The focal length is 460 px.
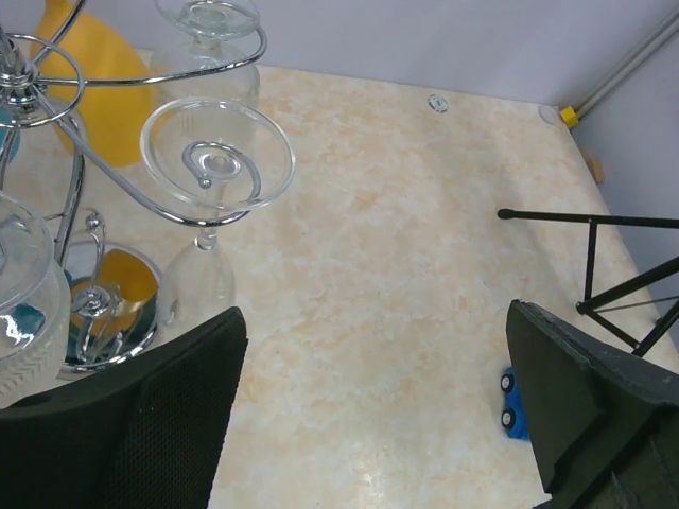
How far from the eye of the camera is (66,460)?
0.066m

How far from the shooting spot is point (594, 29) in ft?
2.618

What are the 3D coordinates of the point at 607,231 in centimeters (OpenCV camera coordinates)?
(52.6, -4.5, 85.1)

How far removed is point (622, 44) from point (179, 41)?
909 mm

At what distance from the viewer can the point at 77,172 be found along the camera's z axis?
334 millimetres

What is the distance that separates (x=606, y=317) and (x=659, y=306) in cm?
15.3

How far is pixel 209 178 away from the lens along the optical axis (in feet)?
0.718

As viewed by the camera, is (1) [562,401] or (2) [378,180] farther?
(2) [378,180]

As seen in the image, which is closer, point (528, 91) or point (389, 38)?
point (389, 38)

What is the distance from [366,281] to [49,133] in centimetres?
42.3

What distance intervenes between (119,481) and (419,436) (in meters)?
0.522

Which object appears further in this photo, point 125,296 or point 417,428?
point 417,428

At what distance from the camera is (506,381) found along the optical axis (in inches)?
24.06

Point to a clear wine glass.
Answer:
(198,284)

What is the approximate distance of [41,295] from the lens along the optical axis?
0.641ft

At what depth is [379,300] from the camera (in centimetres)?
61.6

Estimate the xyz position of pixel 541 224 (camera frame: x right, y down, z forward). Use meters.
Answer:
(0.364, -0.054, 0.792)

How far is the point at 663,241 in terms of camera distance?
830 mm
